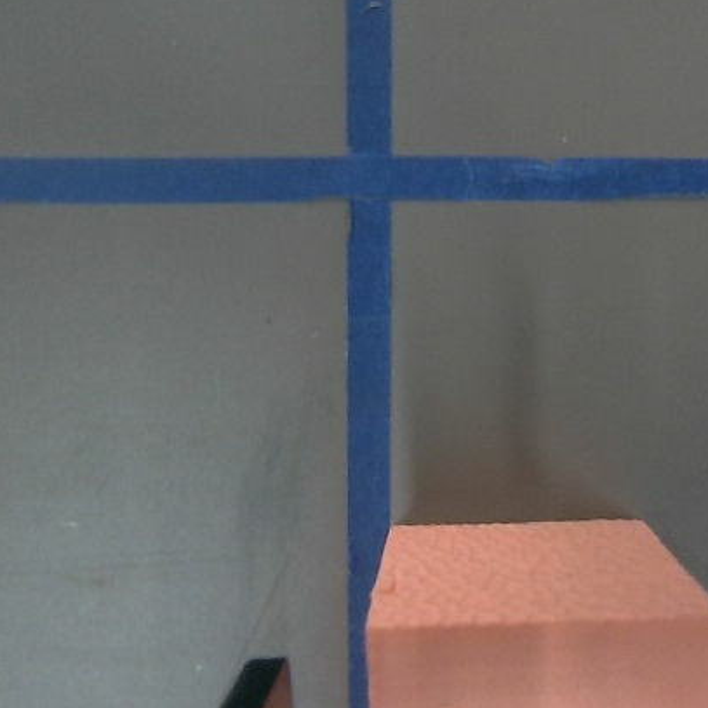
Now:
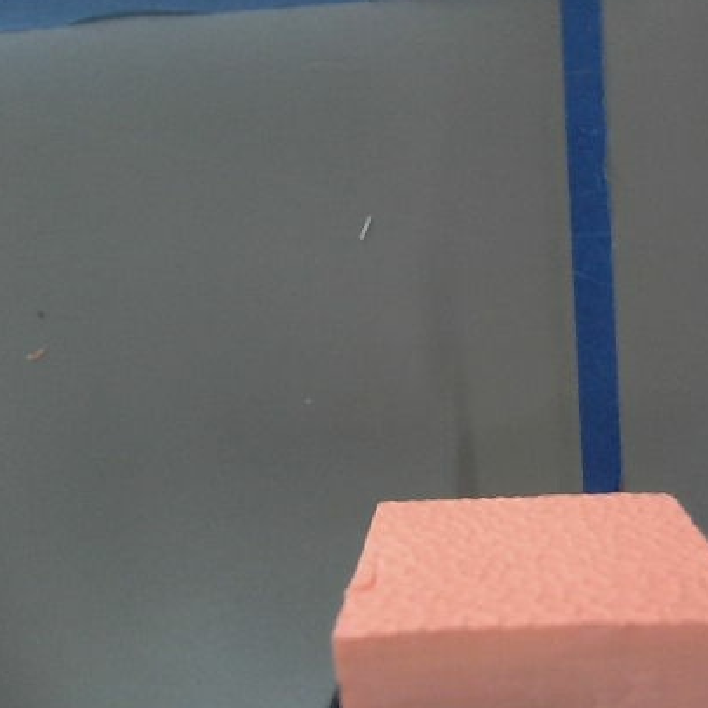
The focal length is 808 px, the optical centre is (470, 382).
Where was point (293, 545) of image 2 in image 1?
out of view
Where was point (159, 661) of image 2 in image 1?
out of view
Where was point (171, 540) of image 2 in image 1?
out of view
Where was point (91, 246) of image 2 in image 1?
out of view
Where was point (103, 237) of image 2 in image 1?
out of view
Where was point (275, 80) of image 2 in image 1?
out of view
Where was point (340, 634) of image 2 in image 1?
moved
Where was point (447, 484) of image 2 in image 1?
out of view
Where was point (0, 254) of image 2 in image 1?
out of view
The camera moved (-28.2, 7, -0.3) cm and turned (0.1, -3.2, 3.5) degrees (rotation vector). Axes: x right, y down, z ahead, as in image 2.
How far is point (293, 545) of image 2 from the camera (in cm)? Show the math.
Same point in image 1: out of view, so can't triangulate
Depth by eye ~ 20.8 cm
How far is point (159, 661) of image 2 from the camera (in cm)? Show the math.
Same point in image 1: out of view, so can't triangulate
Depth by eye ~ 21.1 cm
